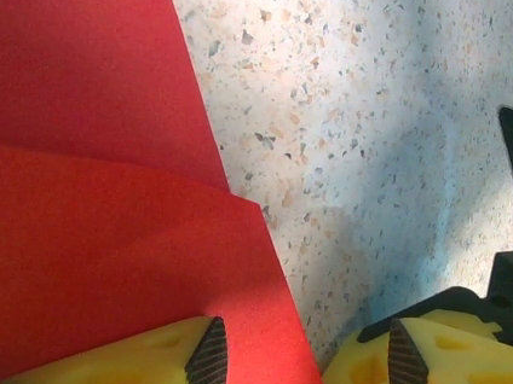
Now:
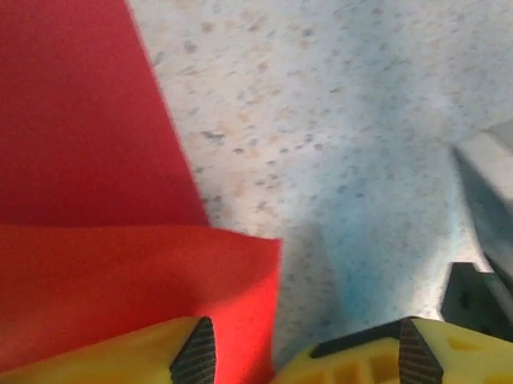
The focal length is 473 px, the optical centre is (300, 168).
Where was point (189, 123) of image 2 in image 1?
[242, 122]
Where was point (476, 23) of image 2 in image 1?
[502, 28]
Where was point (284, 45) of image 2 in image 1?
[337, 39]
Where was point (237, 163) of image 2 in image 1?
[286, 168]
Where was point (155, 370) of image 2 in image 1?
on the gripper
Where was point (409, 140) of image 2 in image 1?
[440, 147]
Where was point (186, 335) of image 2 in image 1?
on the gripper
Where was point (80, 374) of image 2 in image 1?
on the gripper
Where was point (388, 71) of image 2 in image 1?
[427, 74]
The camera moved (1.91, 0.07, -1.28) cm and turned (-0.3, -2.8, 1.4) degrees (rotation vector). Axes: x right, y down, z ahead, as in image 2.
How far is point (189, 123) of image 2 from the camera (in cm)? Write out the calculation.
In image 1: (242, 122)
Lens distortion: small
Corrected for the turn = (242, 122) rotated by (0.3, 2.8, -1.4) degrees = (264, 121)
Parallax in x = 264 − 189 = 75 px
Pixels from centre = 264 − 300 = -36 px
Depth = (focal length × move right − pixels from centre × move ahead) / parallax = (473 × 1.91 − (-36) × (-1.28)) / 75 = (903.43 − 46.08) / 75 = 857.35 / 75 = 11.4 cm
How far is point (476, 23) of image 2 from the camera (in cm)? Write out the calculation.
In image 1: (502, 28)
Lens distortion: small
Corrected for the turn = (502, 28) rotated by (0.3, 2.8, -1.4) degrees = (527, 17)
Parallax in x = 527 − 476 = 51 px
Pixels from centre = 527 − 300 = 227 px
Depth = (focal length × move right − pixels from centre × move ahead) / parallax = (473 × 1.91 − 227 × (-1.28)) / 51 = (903.43 − (-290.56)) / 51 = 1193.99 / 51 = 23.4 cm
